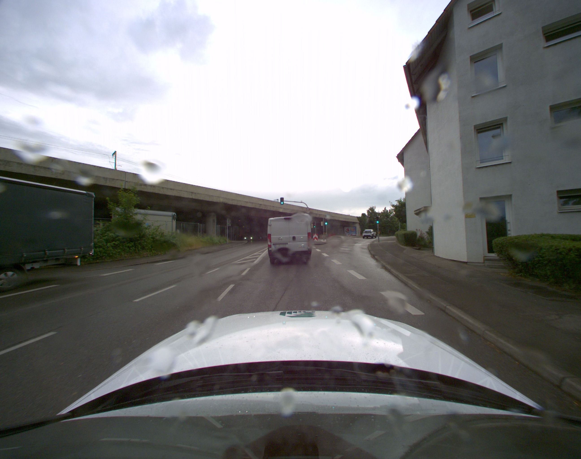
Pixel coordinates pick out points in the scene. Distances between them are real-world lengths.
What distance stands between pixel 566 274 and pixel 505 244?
143cm

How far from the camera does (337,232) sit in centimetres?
6781

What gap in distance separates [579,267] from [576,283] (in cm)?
46

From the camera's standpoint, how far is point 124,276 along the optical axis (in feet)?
27.0

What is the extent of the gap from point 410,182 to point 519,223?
15944 millimetres

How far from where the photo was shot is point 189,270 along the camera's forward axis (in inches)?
360

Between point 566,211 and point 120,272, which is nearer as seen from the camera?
point 566,211

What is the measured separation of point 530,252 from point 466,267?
6.79 feet

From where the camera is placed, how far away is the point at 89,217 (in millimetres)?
8597

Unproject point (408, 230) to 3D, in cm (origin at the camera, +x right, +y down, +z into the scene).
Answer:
(933, 19, 1772)

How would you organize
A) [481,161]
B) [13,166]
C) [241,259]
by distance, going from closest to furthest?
[481,161] → [241,259] → [13,166]

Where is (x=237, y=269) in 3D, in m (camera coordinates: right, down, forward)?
(-2.40, 1.70, 9.07)

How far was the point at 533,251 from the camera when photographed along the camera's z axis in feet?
17.2

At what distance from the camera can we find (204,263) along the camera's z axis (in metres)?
11.4

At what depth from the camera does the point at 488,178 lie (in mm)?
7939

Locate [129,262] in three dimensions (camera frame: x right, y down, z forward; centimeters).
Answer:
(-890, 184, 1174)

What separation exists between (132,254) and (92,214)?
5.51 m

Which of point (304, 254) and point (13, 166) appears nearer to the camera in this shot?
point (304, 254)

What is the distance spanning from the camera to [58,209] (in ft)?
24.7

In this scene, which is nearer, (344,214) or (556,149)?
(556,149)

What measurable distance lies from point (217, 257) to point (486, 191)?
45.0ft

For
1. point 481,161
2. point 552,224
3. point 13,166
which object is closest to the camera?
point 552,224

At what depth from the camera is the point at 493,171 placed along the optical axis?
787cm
